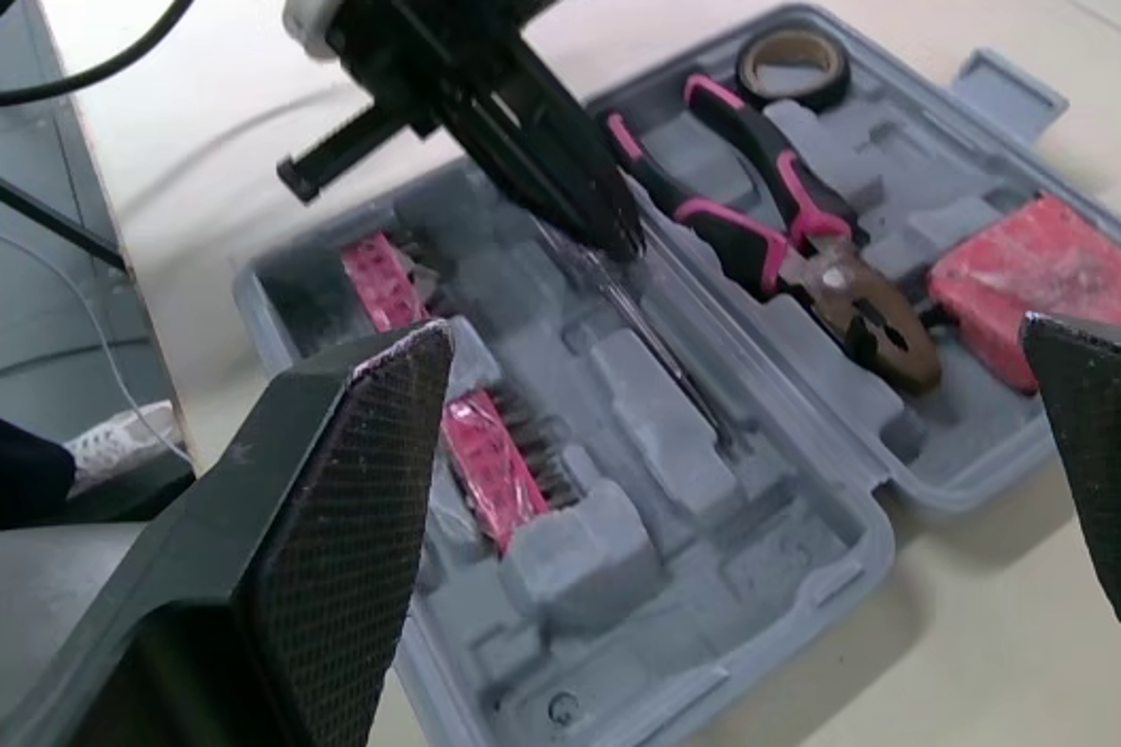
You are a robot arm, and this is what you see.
[INFO] the black tape roll est. width: 4.4 centimeters.
[INFO] camera range to the case @ column 562, row 658: 20.4 centimeters.
[INFO] lens-to-black tape roll distance: 33.6 centimeters.
